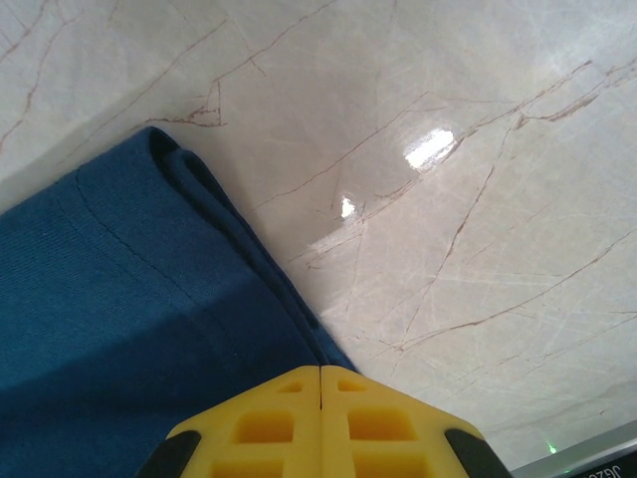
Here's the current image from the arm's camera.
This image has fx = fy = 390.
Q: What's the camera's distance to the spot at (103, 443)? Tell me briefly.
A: Its depth is about 13.4 cm.
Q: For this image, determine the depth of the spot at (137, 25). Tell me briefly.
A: 8.0 cm or so.
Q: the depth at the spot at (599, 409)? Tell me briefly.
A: About 17.7 cm.
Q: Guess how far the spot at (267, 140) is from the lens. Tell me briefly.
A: Approximately 9.5 cm.
